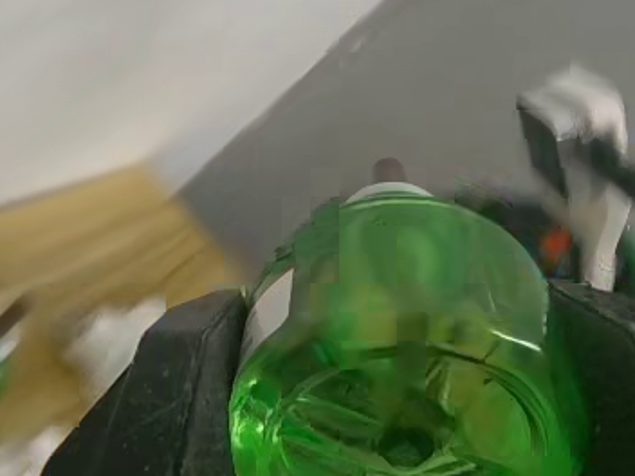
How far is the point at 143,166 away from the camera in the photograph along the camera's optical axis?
2.004 ft

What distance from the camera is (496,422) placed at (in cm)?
8.2

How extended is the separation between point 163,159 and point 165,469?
60.3 cm

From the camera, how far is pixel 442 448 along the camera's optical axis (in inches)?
3.37

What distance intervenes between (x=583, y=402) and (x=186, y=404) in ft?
0.150

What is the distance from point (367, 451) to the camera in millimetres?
88

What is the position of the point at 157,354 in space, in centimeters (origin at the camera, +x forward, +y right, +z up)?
(7.8, -1.7, -1.3)

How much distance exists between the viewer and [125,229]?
0.528 metres

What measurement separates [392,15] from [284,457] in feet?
2.210

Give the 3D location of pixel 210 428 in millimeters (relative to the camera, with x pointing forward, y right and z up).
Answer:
(75, -11, -20)

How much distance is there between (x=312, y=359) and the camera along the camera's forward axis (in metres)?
0.081

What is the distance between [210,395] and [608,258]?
204 millimetres

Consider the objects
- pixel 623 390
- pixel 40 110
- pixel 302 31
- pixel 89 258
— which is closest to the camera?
pixel 623 390

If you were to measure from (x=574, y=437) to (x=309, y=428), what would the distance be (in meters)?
0.031

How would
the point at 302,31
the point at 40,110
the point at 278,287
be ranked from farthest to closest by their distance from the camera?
1. the point at 302,31
2. the point at 40,110
3. the point at 278,287

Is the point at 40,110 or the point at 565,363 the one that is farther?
the point at 40,110

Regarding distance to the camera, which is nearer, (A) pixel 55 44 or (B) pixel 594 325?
(B) pixel 594 325

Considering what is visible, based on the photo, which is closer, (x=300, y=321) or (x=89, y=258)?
(x=300, y=321)

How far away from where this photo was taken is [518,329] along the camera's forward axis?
0.079m

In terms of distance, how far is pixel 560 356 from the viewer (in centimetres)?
8.2

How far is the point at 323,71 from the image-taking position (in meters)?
0.745

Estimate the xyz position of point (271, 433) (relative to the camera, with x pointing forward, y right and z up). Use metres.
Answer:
(0.087, -0.006, -0.024)
